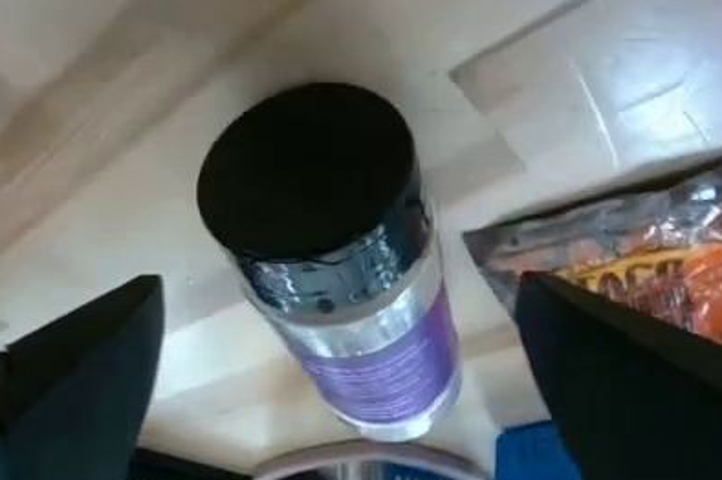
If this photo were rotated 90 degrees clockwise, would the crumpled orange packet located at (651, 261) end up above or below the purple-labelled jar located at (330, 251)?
Below.
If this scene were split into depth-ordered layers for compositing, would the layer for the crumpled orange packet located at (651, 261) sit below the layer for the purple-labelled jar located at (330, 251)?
Yes.
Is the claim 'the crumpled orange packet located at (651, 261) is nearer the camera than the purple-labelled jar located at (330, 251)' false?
Yes.
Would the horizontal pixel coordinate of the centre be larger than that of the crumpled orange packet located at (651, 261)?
No.
